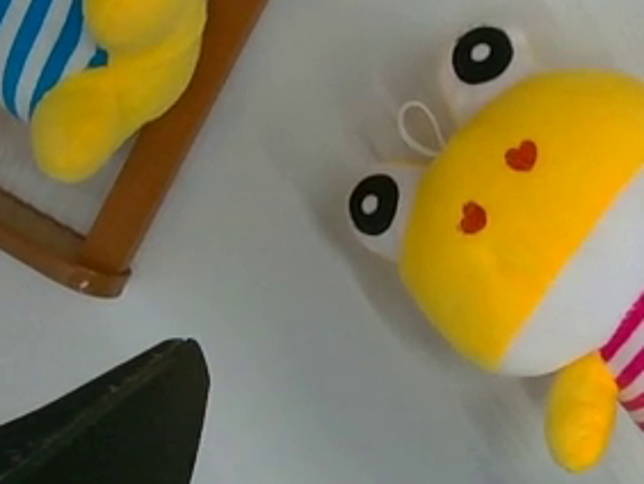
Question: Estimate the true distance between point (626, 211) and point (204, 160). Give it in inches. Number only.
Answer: 7.6

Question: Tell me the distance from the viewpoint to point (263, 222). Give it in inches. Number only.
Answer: 15.9

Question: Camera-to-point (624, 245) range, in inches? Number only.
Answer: 11.9

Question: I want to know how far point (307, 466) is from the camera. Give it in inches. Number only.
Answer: 16.2

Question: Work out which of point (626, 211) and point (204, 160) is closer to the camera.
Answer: point (626, 211)

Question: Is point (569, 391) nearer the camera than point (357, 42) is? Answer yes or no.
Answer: Yes

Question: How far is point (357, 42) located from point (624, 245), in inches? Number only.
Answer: 6.0

